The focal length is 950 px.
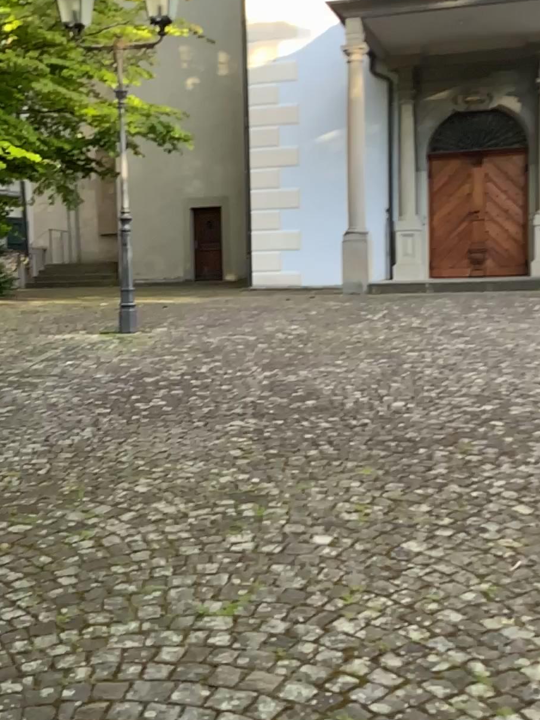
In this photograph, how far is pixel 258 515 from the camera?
3872 millimetres

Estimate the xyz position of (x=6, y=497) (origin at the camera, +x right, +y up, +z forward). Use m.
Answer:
(-1.18, -0.62, 4.28)

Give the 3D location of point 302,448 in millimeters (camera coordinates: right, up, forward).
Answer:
(171, -460, 4952)

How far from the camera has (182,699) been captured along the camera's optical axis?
8.00 ft

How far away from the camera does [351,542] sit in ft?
11.5

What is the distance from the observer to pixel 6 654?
2.74m

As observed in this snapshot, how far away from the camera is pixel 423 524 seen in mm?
3652

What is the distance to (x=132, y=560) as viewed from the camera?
135 inches

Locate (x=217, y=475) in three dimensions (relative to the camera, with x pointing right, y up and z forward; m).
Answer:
(-0.25, -0.54, 4.50)

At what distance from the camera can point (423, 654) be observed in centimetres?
260

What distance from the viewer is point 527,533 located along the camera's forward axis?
3476mm

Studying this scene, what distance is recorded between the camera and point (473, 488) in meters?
4.05
